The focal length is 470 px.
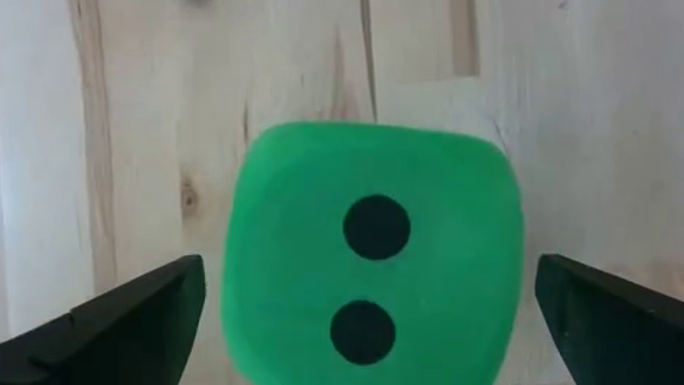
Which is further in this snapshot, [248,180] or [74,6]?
[74,6]

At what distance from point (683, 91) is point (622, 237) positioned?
2.45 inches

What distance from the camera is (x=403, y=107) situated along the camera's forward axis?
7.69 inches

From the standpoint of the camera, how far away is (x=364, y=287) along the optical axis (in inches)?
4.68

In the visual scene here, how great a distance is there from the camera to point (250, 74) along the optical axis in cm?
20.0

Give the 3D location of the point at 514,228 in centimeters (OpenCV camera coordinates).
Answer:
(4.3, 0.9, 11.8)

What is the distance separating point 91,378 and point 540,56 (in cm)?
18.9

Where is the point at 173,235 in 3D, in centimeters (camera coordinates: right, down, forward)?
(-7.4, 1.9, 20.4)

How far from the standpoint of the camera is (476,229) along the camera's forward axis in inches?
4.60

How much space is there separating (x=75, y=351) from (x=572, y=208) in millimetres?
182

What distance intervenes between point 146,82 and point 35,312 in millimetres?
117

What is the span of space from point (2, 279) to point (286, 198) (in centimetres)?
17.4

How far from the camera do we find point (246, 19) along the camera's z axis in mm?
200

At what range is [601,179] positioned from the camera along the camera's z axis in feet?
0.62

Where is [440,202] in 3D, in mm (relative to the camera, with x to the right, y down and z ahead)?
(25, 3, 117)

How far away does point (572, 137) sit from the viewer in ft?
0.62

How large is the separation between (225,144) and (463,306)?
0.13 metres

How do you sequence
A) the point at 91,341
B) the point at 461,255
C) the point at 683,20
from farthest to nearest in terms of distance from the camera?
the point at 683,20 → the point at 461,255 → the point at 91,341

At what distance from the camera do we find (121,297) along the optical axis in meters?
0.08

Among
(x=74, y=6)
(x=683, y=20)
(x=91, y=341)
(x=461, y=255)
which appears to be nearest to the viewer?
(x=91, y=341)

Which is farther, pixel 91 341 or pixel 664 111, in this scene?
pixel 664 111

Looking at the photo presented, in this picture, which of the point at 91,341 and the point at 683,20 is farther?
the point at 683,20

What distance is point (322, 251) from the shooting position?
12.0 centimetres
